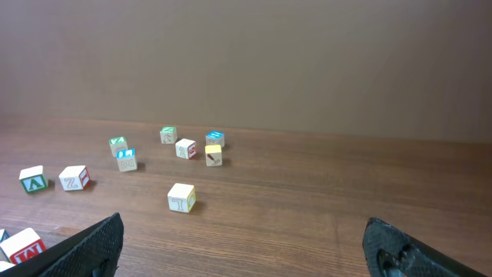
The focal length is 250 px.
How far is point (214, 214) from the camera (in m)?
0.365
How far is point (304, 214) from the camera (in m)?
0.363
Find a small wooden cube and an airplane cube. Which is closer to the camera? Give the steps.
Small wooden cube: pixel (33, 180), depth ≈ 40.7 cm
Airplane cube: pixel (185, 145), depth ≈ 49.9 cm
Comparison: 40.7 < 49.9
Answer: small wooden cube
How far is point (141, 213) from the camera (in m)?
0.366
